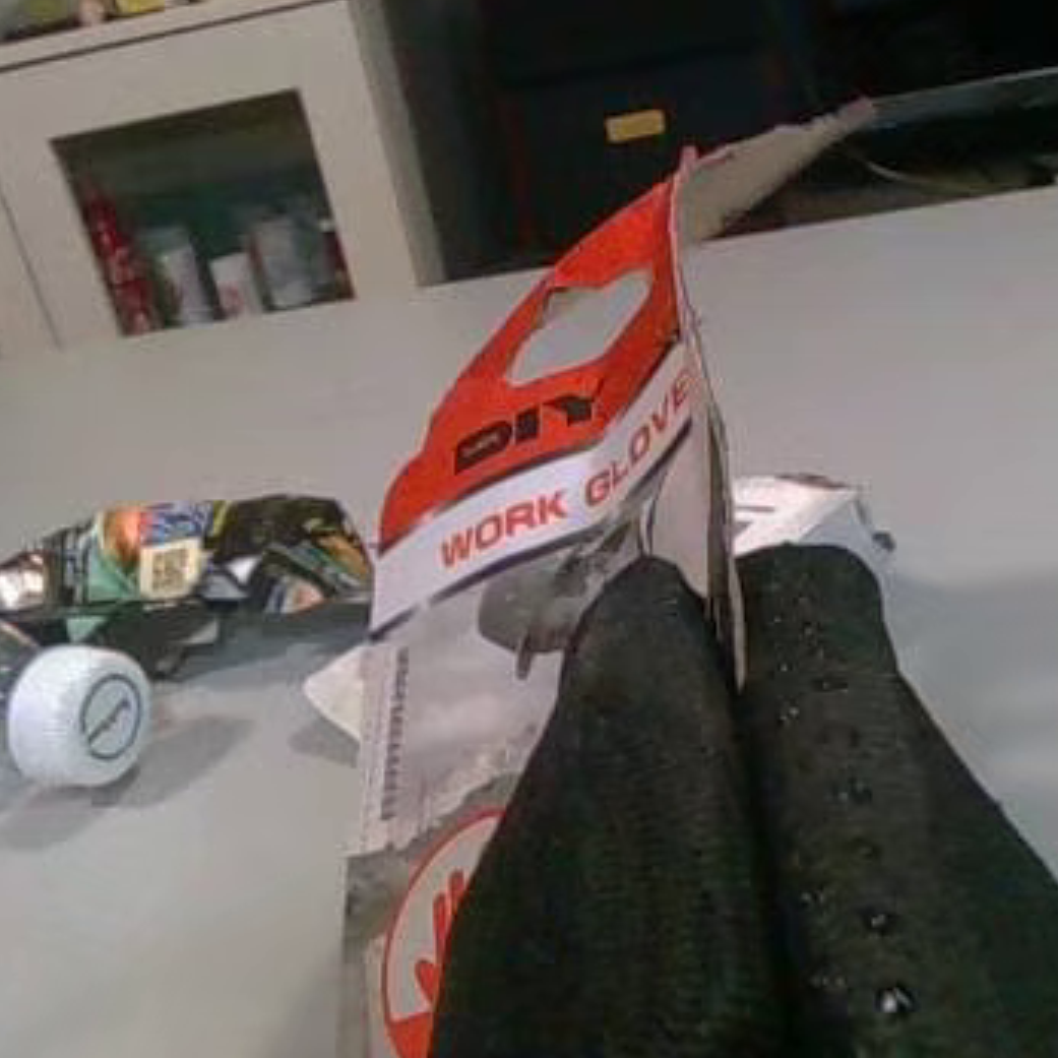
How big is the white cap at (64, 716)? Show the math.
Physical span ≈ 2.9 cm
Opposite edges: (7, 716), (147, 716)
Span in pixels = 147 − 7 = 140 px
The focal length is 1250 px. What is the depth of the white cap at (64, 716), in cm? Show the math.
Distance from the camera = focal length × physical span / span in pixels = 1250 × 2.9 / 140 = 25.9 cm
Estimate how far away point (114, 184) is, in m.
1.124
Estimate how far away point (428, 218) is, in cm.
112.3
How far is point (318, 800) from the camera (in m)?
0.258
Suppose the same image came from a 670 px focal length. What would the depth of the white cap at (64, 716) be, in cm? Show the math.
Distance from the camera = focal length × physical span / span in pixels = 670 × 2.9 / 140 = 13.9 cm
